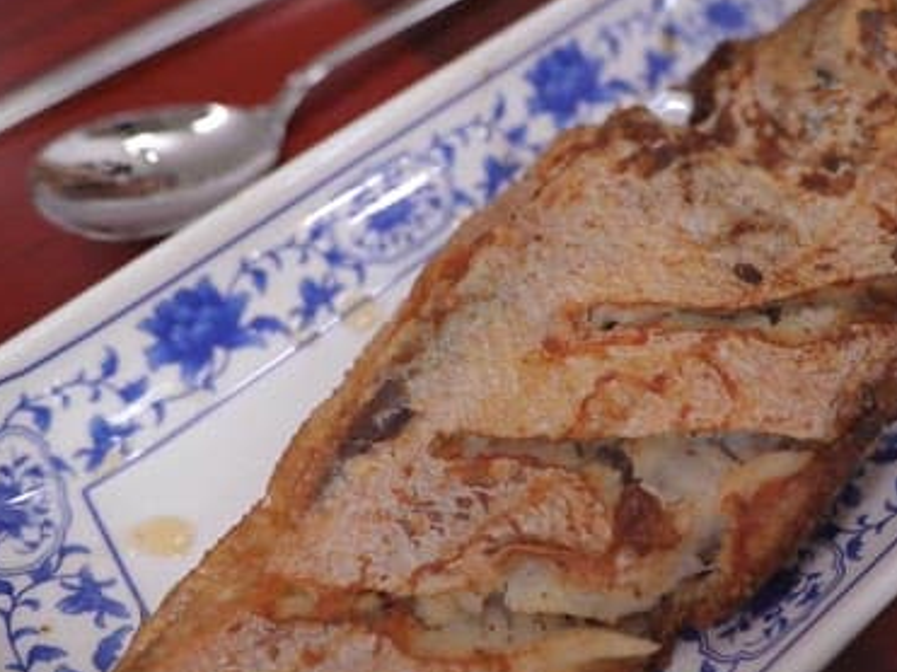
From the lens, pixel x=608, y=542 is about 11.9 inches away.
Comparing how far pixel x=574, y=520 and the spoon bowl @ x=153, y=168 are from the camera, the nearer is pixel x=574, y=520.
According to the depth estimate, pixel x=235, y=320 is 14.2 inches from the camera.
